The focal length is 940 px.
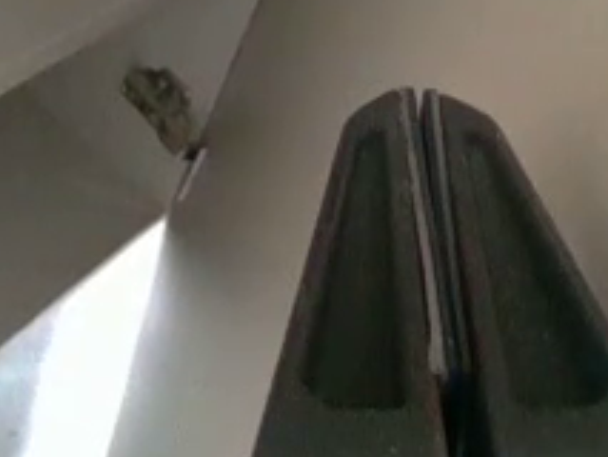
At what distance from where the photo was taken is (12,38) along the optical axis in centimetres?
34.2

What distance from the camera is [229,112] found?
50.3cm

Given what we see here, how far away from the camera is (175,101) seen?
547mm

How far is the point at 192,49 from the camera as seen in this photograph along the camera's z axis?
524 mm

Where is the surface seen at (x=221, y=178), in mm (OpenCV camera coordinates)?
(-43, -27, 493)

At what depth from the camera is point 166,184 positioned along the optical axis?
603 millimetres

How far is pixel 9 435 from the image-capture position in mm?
671

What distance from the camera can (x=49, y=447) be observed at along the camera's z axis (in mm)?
680

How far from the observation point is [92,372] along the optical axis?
710mm

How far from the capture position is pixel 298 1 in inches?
16.03
